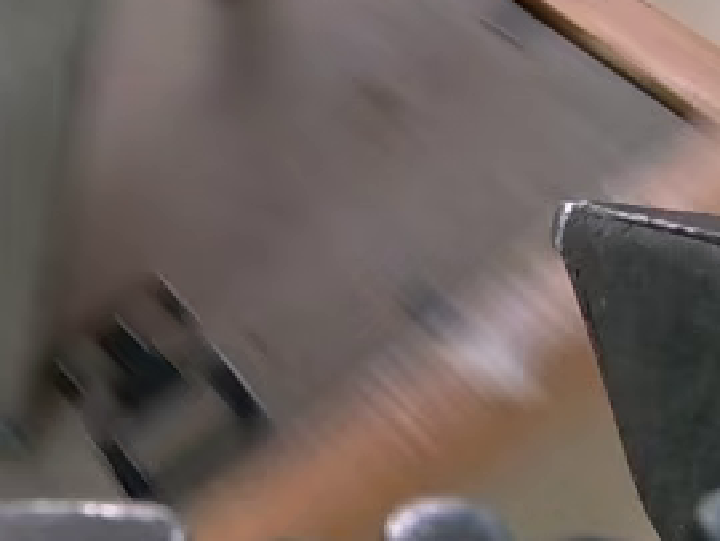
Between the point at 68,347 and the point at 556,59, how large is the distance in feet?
0.304

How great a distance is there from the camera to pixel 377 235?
167 millimetres

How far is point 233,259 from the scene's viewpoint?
0.174m

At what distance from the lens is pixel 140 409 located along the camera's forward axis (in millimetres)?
168

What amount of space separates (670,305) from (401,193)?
0.082 m

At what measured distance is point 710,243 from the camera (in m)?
0.085

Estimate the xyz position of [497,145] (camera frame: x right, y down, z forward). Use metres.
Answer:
(0.020, -0.019, 0.166)

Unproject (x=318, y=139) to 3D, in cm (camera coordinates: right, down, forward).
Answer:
(-0.7, -2.2, 17.9)

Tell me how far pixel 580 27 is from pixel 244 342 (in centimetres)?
7.1

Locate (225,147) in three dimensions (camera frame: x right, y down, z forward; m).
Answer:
(-0.024, -0.022, 0.185)

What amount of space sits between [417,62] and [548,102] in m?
0.024

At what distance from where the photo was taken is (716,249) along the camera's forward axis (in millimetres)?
84

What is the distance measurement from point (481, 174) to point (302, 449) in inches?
1.95

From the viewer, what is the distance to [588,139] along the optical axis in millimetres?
162

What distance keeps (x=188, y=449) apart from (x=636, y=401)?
85 millimetres

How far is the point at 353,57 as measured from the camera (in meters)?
0.184

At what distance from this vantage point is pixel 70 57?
13.9cm

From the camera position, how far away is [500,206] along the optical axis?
0.530 feet
